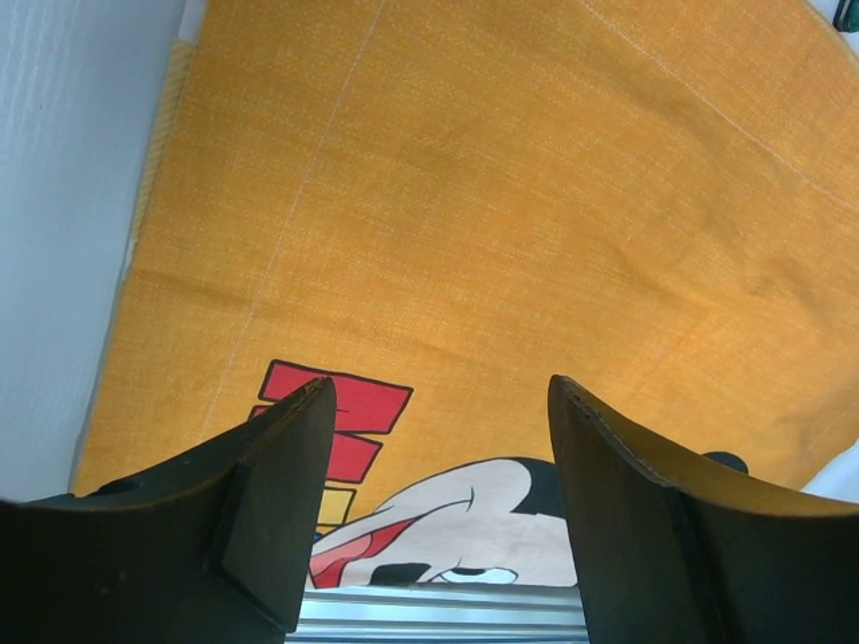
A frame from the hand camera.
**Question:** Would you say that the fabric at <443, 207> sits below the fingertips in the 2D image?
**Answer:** no

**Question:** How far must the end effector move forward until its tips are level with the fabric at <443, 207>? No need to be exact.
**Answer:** around 0.10 meters

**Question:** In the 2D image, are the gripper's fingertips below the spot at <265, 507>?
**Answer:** no

